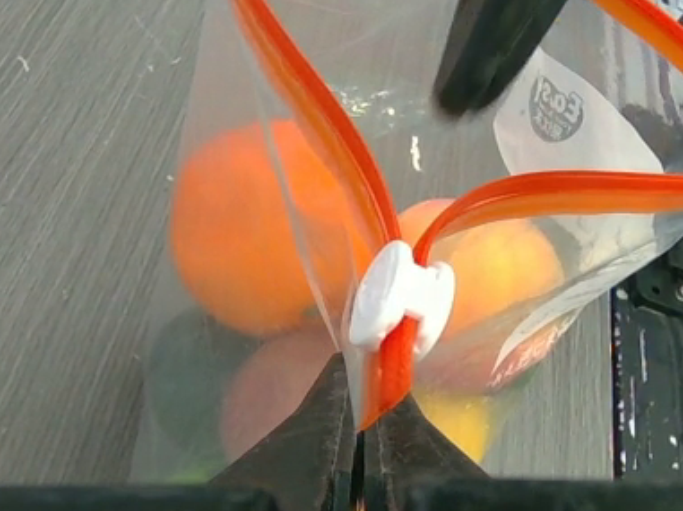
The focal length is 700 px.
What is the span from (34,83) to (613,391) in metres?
0.391

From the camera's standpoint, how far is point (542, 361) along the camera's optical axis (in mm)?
417

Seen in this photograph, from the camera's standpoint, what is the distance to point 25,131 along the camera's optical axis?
0.397 m

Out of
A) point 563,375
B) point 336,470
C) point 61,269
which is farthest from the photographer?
point 563,375

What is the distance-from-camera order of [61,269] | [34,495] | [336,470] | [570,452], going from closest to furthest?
[34,495]
[336,470]
[61,269]
[570,452]

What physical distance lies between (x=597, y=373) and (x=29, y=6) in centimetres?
42.0

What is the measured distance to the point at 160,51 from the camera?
1.514 ft

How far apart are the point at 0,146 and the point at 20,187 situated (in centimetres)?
2.9

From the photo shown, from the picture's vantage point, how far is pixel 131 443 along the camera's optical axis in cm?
32.1

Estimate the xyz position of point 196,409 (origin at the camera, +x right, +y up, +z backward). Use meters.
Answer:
(-0.069, -0.074, -0.336)

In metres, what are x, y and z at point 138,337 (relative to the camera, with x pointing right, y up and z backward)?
(-0.100, -0.041, -0.351)

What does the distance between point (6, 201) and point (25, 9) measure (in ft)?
0.484

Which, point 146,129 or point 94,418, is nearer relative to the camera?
point 94,418

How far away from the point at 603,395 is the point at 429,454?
0.365 m

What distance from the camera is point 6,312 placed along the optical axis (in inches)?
13.29

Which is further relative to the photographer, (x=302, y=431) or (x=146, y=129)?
(x=146, y=129)

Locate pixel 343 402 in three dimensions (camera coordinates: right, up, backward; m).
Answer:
(0.000, -0.024, -0.113)

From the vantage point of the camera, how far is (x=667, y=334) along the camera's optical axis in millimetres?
460

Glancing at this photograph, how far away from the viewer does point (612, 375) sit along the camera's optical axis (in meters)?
0.429

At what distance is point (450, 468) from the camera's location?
0.279 feet

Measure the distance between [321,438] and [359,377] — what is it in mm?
30

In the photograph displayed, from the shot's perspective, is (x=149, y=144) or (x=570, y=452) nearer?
(x=570, y=452)

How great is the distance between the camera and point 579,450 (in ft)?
1.284
